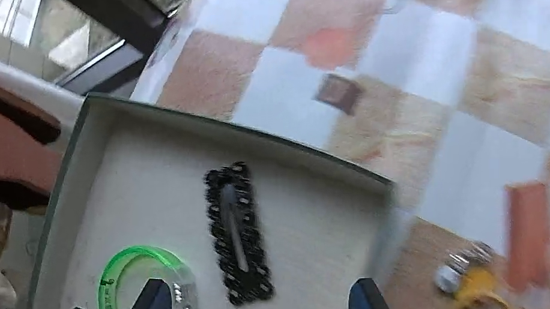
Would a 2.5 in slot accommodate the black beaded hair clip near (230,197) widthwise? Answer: yes
